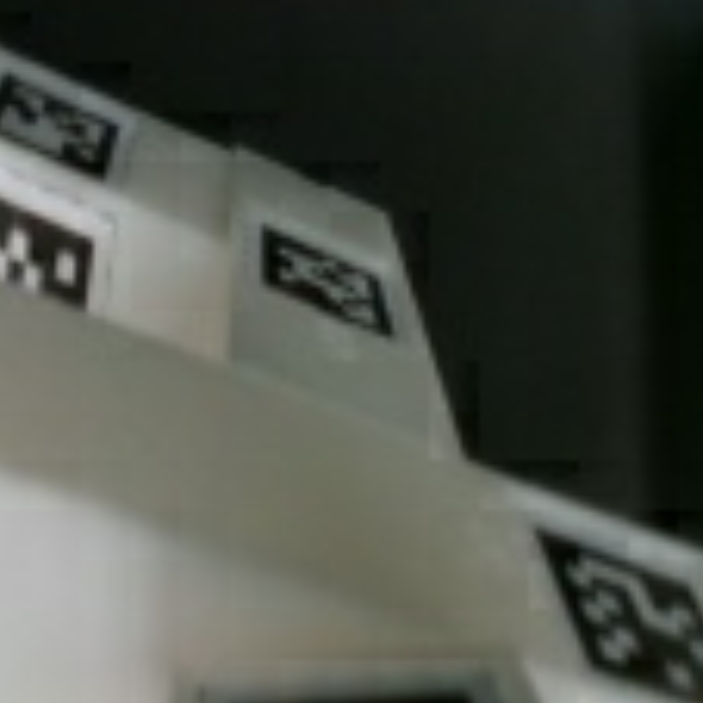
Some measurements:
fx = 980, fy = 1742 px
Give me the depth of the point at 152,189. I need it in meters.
0.15 m.
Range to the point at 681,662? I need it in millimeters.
94 mm.
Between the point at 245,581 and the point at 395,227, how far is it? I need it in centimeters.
10 cm.
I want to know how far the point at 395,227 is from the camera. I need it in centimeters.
19 cm.
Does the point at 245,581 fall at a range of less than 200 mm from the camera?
Yes.
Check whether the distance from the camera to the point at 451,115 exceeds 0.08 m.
Yes.
